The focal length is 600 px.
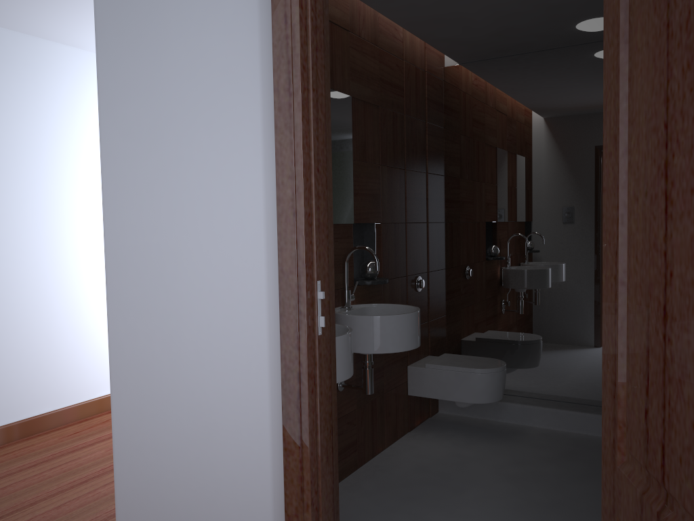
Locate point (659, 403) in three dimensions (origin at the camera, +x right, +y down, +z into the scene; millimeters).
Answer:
(461, 210, 886)

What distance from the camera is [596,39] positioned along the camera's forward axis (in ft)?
11.6

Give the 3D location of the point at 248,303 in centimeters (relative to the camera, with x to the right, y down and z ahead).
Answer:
(-27, 12, 163)

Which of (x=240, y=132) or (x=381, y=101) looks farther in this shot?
(x=381, y=101)

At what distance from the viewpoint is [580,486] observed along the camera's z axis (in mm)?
2870

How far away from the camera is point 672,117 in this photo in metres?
0.83

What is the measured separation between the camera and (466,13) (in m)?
3.05

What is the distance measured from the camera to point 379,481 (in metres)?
2.97

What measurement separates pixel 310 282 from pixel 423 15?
210 cm

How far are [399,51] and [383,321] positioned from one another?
1.72 meters

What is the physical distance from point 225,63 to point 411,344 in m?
1.53

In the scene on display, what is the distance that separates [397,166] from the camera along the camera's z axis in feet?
11.4

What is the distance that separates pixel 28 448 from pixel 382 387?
210 centimetres

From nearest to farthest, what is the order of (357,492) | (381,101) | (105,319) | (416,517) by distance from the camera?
(416,517), (357,492), (381,101), (105,319)

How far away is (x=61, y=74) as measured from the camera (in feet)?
12.8

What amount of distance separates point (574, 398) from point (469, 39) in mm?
2266

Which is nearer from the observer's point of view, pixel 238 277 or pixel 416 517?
pixel 238 277

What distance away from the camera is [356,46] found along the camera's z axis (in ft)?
10.00

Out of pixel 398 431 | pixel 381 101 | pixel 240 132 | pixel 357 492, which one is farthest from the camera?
pixel 398 431

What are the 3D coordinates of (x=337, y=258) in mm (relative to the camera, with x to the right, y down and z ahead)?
(-44, -8, 2918)

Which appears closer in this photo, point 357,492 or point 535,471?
point 357,492

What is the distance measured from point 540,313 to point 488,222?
67 cm

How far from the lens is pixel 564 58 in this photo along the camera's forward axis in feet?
12.0
